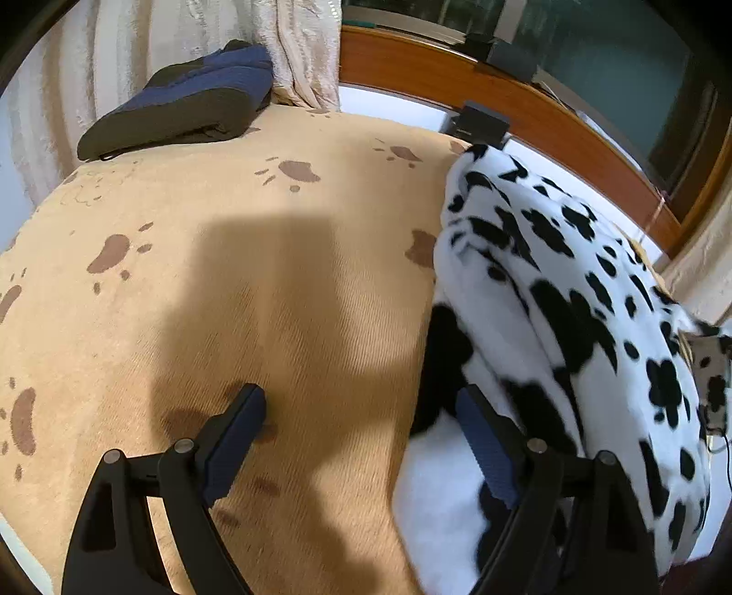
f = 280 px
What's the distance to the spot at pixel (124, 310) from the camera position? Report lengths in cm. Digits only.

12.7

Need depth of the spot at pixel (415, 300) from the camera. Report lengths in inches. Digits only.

7.0

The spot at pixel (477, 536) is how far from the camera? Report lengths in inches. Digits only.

3.2

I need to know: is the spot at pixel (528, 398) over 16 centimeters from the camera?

No.

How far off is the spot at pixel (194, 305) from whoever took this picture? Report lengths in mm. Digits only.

141

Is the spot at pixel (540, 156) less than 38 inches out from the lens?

Yes.

